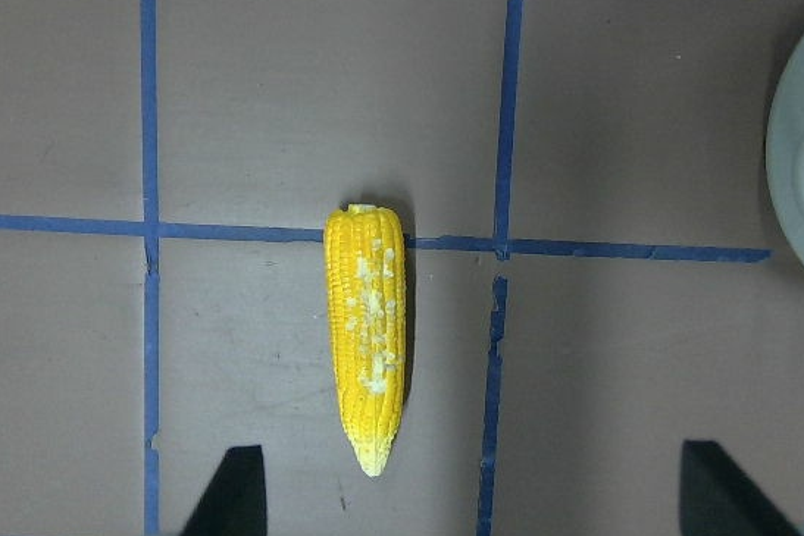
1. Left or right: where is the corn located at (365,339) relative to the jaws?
Looks like left.
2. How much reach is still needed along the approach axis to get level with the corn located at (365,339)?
About 26.1 cm along the axis.
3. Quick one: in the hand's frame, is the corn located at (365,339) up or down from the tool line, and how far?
Shift 5.0 cm down.
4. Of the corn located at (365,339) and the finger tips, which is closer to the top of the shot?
The corn located at (365,339) is nearer the top of the shot than the finger tips.
